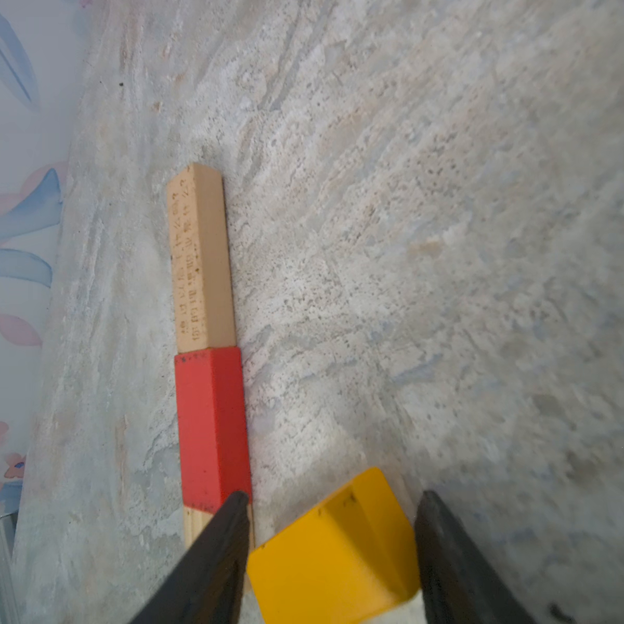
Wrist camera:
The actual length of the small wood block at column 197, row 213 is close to 2.8 in.
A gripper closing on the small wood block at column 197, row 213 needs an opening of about 1.0 in.
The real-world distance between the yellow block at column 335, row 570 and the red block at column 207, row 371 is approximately 3.1 in.
